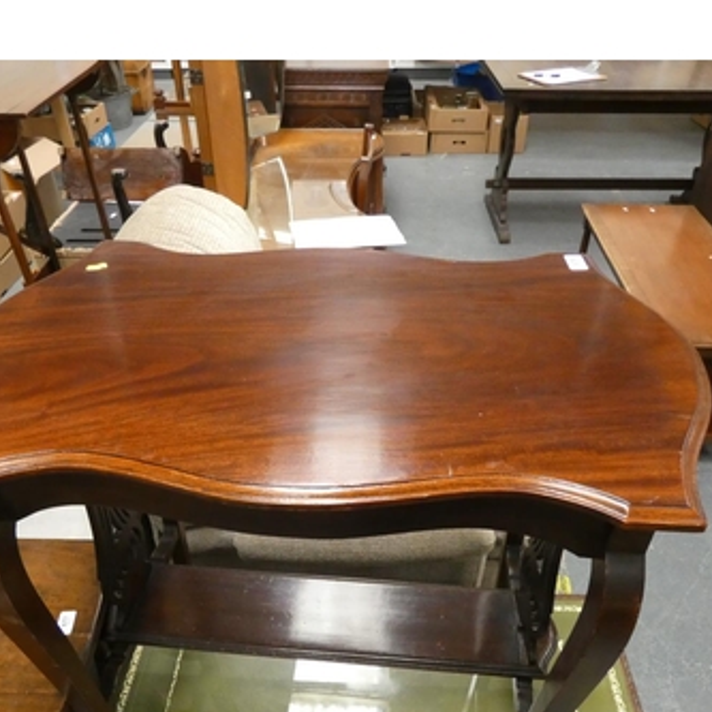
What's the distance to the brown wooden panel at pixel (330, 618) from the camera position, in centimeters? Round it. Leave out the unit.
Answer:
109
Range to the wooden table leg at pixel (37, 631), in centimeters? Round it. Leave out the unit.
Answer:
86
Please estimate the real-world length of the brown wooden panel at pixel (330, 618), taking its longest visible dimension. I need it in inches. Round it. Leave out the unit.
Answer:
19
